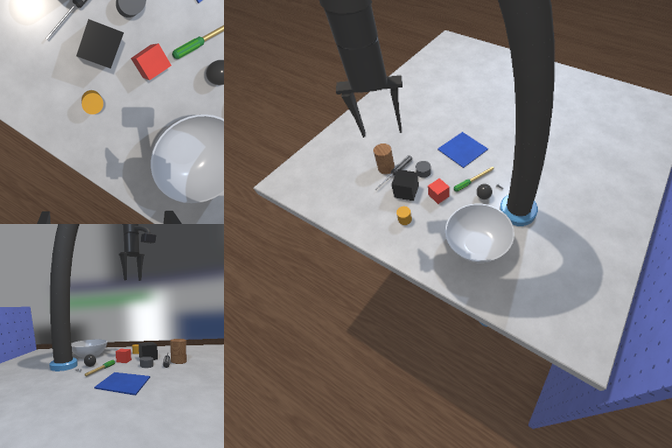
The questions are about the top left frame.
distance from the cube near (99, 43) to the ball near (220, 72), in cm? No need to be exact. 19 cm
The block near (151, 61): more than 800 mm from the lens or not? no
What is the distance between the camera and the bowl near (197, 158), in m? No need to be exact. 0.43 m
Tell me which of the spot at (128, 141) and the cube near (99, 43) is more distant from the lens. the spot at (128, 141)
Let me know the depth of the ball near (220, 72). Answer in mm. 365 mm
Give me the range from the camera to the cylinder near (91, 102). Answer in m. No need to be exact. 0.35 m
